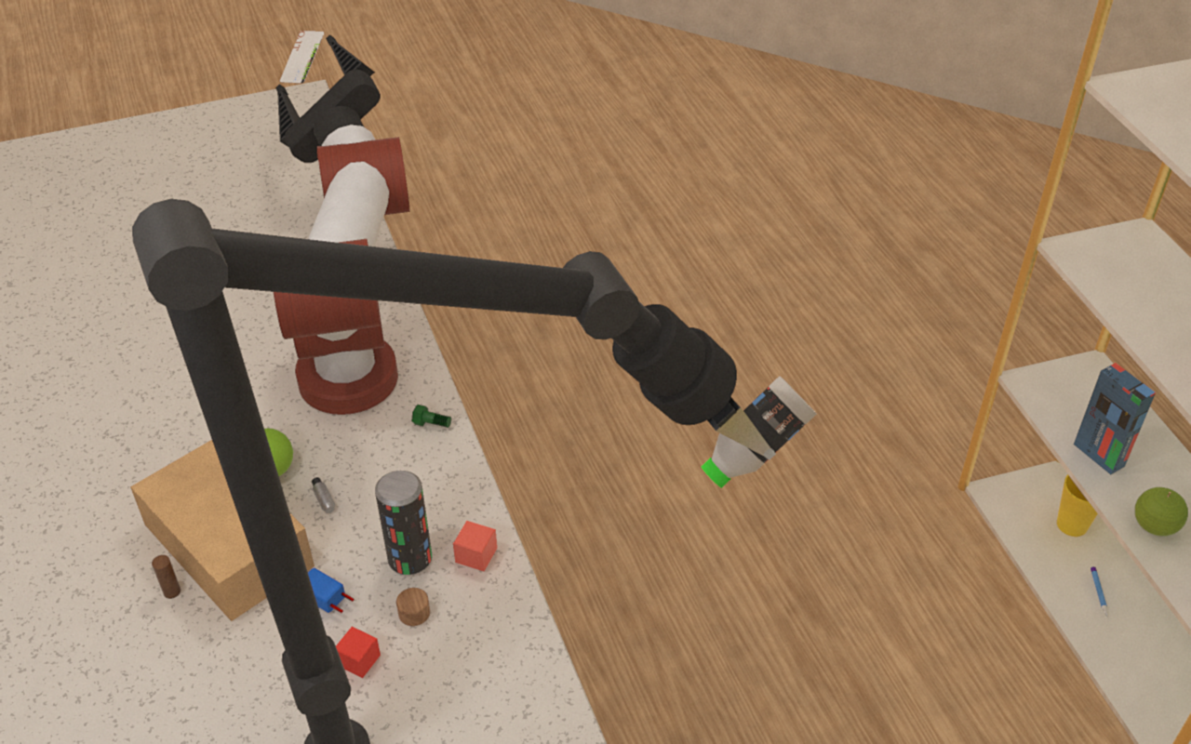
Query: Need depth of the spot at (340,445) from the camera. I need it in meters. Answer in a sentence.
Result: The distance between the camera and the spot at (340,445) comes out to 1.69 metres.
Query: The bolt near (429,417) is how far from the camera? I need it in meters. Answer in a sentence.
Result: In camera coordinates, the bolt near (429,417) has a depth of 1.70 metres.
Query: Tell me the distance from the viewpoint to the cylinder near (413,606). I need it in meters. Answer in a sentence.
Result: Measured from the camera, the cylinder near (413,606) is 1.47 metres away.
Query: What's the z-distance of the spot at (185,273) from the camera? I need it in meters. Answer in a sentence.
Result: From the viewpoint of this photo, the spot at (185,273) is 0.86 metres away.
